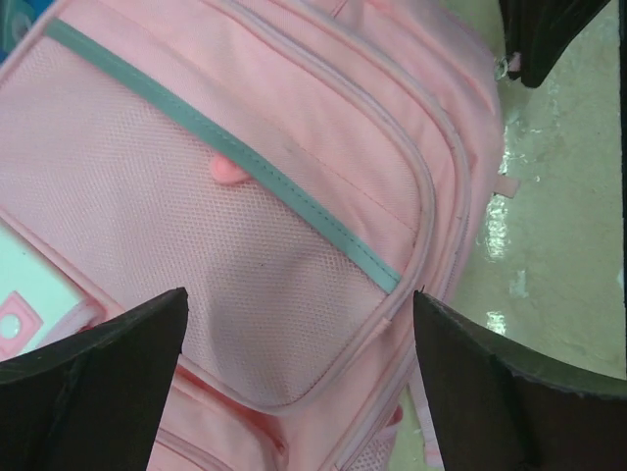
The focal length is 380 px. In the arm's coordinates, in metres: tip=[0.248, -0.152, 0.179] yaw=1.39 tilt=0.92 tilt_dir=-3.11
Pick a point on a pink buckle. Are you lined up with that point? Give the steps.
Pink buckle: at (21, 323)
Where the gripper would land if it went straight down: (313, 296)
Error right in the picture ~ -0.145 m
Error up in the picture ~ -0.016 m
Picture right, in the arm's axes = (cos(yaw), sin(yaw)) = (cos(1.39), sin(1.39)) = (0.180, 0.984)
Picture up, in the arm's axes = (-sin(yaw), cos(yaw)) = (-0.984, 0.180)
Move = error right * picture right + error up * picture up = -0.145 * (0.180, 0.984) + (-0.016) * (-0.984, 0.180) = (-0.010, -0.146) m
Target = tip + move = (0.248, -0.152) + (-0.010, -0.146) = (0.238, -0.298) m
Distance to move = sqrt((-0.010)**2 + (-0.146)**2) = 0.146 m
Lined up (within 0.02 m)? 0.146 >= 0.02, so no
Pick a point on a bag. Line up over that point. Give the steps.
Bag: at (284, 159)
Where the gripper would land if it went straight down: (313, 296)
Error right in the picture ~ -0.010 m
Error up in the picture ~ 0.059 m
Picture right, in the arm's axes = (cos(yaw), sin(yaw)) = (cos(1.39), sin(1.39)) = (0.180, 0.984)
Picture up, in the arm's axes = (-sin(yaw), cos(yaw)) = (-0.984, 0.180)
Move = error right * picture right + error up * picture up = -0.010 * (0.180, 0.984) + 0.059 * (-0.984, 0.180) = (-0.060, 0.001) m
Target = tip + move = (0.248, -0.152) + (-0.060, 0.001) = (0.188, -0.151) m
Distance to move = sqrt((-0.060)**2 + 0.001**2) = 0.060 m
Already lined up (within 0.02 m)? 0.060 >= 0.02, so no
